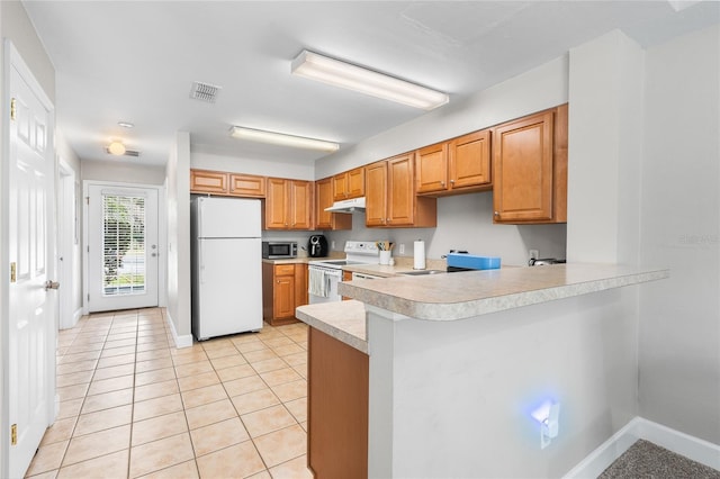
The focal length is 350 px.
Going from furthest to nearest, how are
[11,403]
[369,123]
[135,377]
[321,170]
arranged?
[321,170]
[369,123]
[135,377]
[11,403]

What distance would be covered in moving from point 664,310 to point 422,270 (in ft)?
6.05

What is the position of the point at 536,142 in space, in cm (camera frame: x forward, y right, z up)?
(240, 121, 67)

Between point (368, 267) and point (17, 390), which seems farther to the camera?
point (368, 267)

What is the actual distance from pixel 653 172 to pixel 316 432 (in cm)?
242

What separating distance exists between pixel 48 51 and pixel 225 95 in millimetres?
1095

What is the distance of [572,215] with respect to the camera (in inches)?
84.6

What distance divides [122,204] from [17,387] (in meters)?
4.65

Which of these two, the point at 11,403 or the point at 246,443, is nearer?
the point at 11,403

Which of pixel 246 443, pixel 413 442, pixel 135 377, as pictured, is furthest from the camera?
pixel 135 377

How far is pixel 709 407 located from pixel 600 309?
0.87 meters

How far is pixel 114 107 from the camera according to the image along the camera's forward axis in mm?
3143

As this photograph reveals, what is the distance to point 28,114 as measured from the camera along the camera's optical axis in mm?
1840

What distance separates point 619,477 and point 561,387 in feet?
2.30

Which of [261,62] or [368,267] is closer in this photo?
[261,62]

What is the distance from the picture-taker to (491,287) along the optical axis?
3.64 ft

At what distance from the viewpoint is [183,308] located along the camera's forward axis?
12.7 feet

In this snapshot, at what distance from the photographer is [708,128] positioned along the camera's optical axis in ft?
6.30

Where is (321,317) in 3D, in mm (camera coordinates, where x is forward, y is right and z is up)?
(1451, -161, -324)

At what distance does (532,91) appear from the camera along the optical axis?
245 centimetres

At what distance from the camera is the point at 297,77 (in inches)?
97.7

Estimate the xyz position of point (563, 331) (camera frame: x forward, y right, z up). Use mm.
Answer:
(1605, 931, -420)

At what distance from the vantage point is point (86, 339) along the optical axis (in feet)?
13.6
